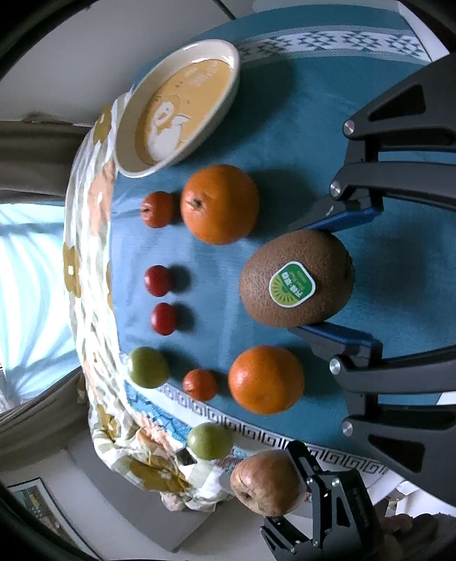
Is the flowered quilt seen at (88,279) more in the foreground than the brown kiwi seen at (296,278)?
No.
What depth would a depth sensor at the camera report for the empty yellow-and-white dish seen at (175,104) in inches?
The distance between the lens and the empty yellow-and-white dish seen at (175,104) is 7.5 in.
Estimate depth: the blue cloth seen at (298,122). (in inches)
The distance between the lens and the blue cloth seen at (298,122) is 5.4 in.
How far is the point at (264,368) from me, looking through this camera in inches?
The estimated depth of the point at (264,368) from the camera is 5.4 in.
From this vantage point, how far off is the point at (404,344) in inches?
In this image, the depth of the point at (404,344) is roughly 4.7 in.
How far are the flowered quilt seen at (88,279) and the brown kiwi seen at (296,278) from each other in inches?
The 3D distance between the flowered quilt seen at (88,279) and the brown kiwi seen at (296,278) comes to 36.9 in.
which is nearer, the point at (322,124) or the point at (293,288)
In the comparison between the point at (322,124) and the point at (293,288), the closer to the camera is the point at (293,288).
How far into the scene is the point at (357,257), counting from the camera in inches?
Seen from the camera, the point at (357,257) lies at a depth of 5.2 in.
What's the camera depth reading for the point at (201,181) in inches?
In camera coordinates, the point at (201,181) has a depth of 5.2 in.
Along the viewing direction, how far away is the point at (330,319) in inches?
In this image, the depth of the point at (330,319) is roughly 5.8 in.
